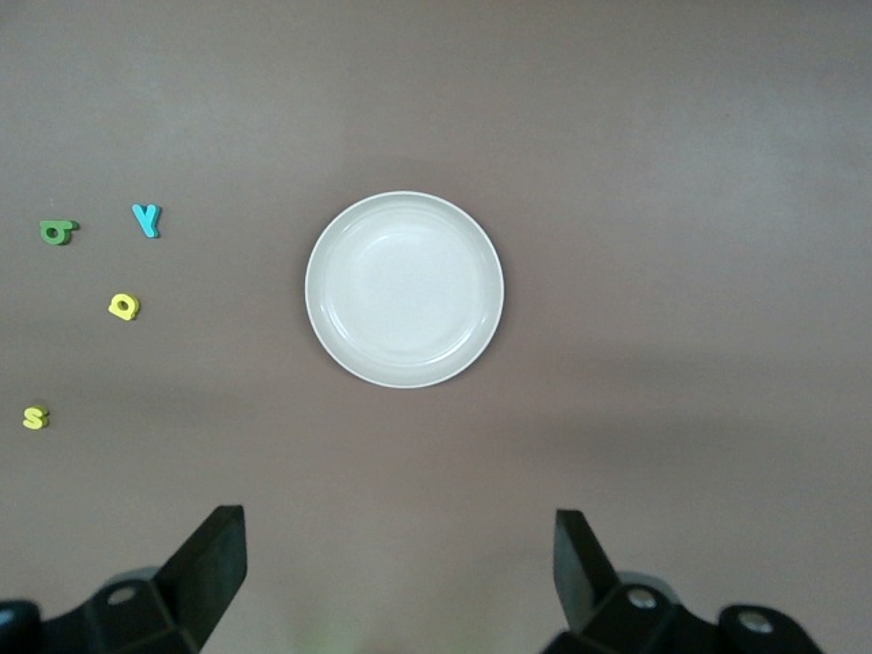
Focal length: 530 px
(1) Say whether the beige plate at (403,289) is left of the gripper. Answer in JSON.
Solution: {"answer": true}
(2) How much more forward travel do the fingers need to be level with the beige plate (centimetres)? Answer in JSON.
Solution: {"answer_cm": 39.3}
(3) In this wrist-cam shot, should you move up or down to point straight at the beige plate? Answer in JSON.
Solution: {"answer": "up"}
